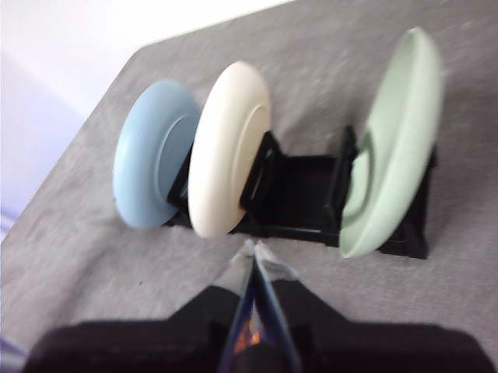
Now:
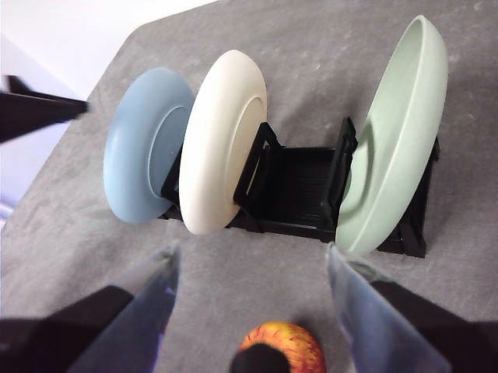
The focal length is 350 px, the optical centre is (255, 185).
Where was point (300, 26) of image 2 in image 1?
[300, 44]
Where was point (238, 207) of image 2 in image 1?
[244, 212]
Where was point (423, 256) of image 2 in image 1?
[425, 258]
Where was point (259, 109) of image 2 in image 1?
[264, 118]
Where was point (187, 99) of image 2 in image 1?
[193, 111]
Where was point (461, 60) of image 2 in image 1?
[455, 73]
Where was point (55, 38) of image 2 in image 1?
[60, 55]
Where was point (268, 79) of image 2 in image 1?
[271, 92]
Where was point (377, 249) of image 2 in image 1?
[380, 252]
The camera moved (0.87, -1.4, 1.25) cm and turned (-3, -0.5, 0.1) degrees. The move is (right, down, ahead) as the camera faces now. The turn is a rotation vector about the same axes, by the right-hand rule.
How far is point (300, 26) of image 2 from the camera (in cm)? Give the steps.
Match in image 1: (300, 44)
Lens distortion: small
Without the rotation = (300, 44) rotated by (3, 0.5, -0.1) degrees = (304, 22)
Shift in x = 304 - 300 = 4 px, too small to triangulate
Estimated depth ≈ 59.6 cm
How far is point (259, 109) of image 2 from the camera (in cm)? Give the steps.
Match in image 1: (264, 118)
Lens distortion: small
Without the rotation = (264, 118) rotated by (3, 0.5, -0.1) degrees = (267, 99)
Shift in y = 99 - 109 = -10 px
Pixels from centre = 99 - 185 = -86 px
Depth = (focal length · move down - pixels from centre · move ahead) / shift = (350 · (-1.4) - (-86) · 1.25) / (-10) = (-490 - (-107.5)) / (-10) = -382.5 / (-10) = 38.2 cm
